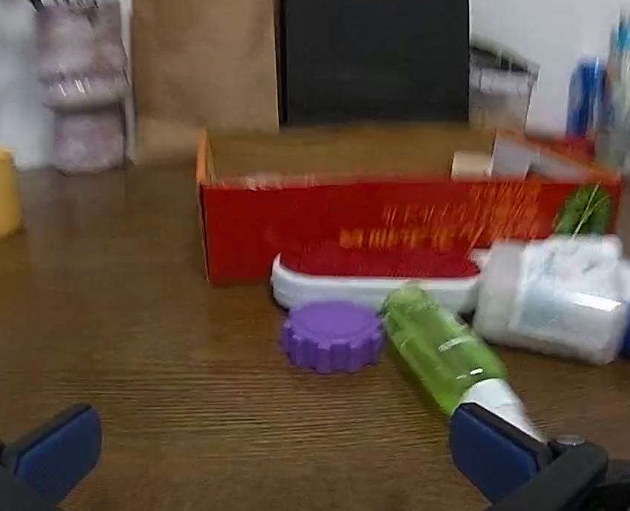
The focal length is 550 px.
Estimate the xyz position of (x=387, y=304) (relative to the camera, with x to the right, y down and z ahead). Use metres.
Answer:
(0.040, 0.026, 0.300)

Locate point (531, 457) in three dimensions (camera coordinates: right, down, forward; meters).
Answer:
(0.045, 0.041, 0.103)

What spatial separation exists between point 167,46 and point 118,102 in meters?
0.105

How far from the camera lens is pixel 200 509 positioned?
0.188m

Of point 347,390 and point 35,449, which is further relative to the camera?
point 347,390

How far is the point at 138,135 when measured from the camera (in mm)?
752

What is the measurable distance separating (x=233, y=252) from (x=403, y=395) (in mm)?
153

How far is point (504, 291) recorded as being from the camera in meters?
0.280

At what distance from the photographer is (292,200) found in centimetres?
34.9

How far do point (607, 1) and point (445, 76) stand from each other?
40.5 cm

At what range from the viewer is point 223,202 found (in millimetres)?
341

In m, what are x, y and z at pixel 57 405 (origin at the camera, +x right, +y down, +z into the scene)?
(-0.124, 0.073, 0.240)

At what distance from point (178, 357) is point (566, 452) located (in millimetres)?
228

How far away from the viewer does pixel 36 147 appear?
0.793 meters

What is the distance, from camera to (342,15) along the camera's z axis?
68.2 centimetres

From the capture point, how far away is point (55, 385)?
25.5cm

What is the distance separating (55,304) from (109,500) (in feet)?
0.618

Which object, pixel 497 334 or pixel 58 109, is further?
pixel 58 109

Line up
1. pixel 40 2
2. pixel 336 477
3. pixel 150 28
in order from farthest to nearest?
pixel 150 28
pixel 40 2
pixel 336 477

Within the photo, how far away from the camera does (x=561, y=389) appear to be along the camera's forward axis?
0.843ft

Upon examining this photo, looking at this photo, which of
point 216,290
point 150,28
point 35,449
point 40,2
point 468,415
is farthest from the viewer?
point 150,28

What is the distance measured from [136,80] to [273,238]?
507 millimetres

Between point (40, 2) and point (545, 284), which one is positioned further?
point (40, 2)
